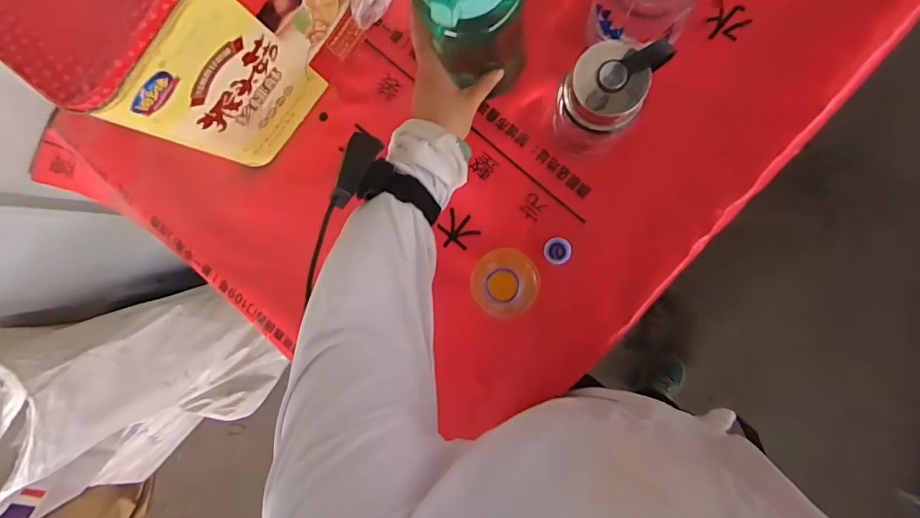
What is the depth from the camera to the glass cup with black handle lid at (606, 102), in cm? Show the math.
Opposite edges: (558, 140), (671, 44)
True size across the line of sight ≈ 15.2 cm
Size in the image = √((671 - 558)² + (140 - 44)²) = 148 px
Focal length ≈ 480 px
Distance = focal length × true size / size in the image = 480 × 15.2 / 148 = 49.3 cm
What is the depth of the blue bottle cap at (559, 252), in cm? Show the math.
Opposite edges: (542, 251), (572, 251)
True size across the line of sight ≈ 3.6 cm
Size in the image = 572 - 542 = 30 px
Distance = focal length × true size / size in the image = 480 × 3.6 / 30 = 57.6 cm
